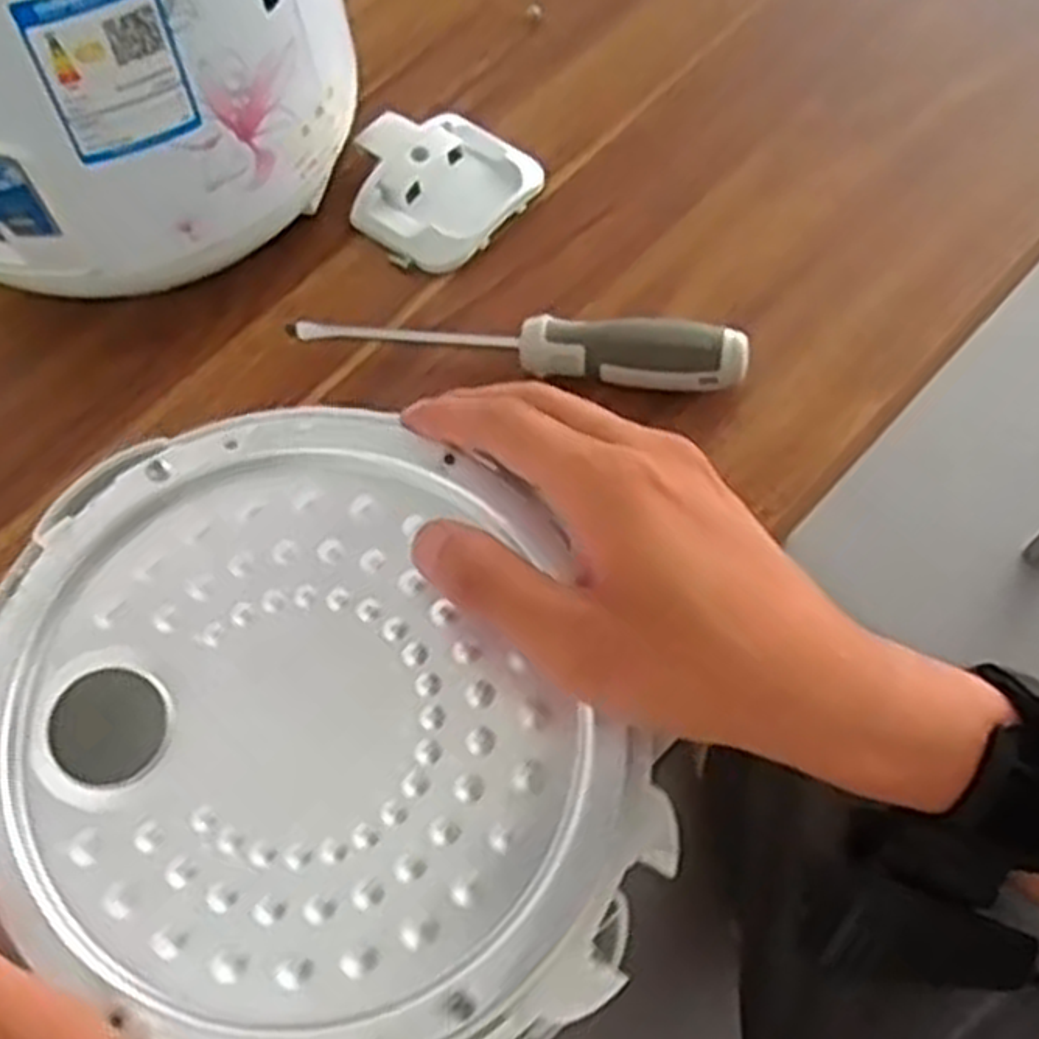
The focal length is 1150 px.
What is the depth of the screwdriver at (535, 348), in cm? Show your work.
Opposite edges: (295, 339), (749, 348)
True size parallel to the image plane ≈ 18.2 cm
Size in the image = √((749 - 295)² + (348 - 339)²) = 454 px
Distance from the camera = focal length · true size / size in the image = 1150 · 18.2 / 454 = 46.1 cm
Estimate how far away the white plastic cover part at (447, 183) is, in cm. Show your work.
Opposite edges: (358, 191), (541, 191)
True size parallel to the image plane ≈ 8.1 cm
Size in the image = 541 - 358 = 183 px
Distance from the camera = focal length · true size / size in the image = 1150 · 8.1 / 183 = 50.9 cm
